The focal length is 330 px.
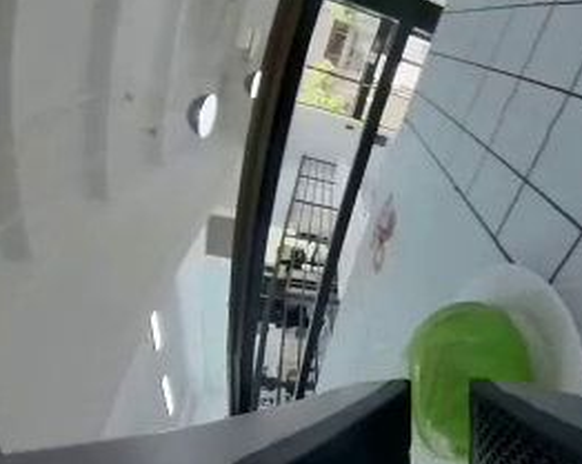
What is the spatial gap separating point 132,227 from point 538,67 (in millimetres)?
5714

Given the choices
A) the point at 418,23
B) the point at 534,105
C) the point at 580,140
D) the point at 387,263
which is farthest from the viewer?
the point at 418,23

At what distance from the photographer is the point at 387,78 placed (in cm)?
64.0

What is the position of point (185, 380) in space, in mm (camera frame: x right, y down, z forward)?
(-2000, 2600, 6212)

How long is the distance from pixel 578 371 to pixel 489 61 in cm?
29.8

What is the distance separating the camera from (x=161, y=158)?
5.666 metres

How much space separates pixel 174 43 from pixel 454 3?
17.924ft

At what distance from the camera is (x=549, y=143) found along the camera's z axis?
0.169 m

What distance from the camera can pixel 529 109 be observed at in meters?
0.195

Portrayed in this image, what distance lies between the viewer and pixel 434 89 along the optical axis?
0.414m

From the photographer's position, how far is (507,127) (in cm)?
22.3

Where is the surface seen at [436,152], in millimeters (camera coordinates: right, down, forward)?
(167, -96, 367)

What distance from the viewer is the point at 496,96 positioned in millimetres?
248

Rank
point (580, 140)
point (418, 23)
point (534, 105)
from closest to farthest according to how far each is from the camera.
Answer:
point (580, 140)
point (534, 105)
point (418, 23)

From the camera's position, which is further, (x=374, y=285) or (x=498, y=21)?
(x=374, y=285)

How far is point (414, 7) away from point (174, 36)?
526.6 cm

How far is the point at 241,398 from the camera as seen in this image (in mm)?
1136

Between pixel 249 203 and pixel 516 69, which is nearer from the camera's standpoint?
pixel 516 69

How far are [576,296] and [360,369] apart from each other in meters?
0.435

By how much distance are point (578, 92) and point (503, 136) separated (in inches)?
3.37

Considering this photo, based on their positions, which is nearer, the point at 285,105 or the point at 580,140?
the point at 580,140

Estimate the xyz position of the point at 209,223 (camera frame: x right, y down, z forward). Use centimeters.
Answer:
(-130.0, -13.5, 575.7)

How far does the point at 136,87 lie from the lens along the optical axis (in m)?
4.570
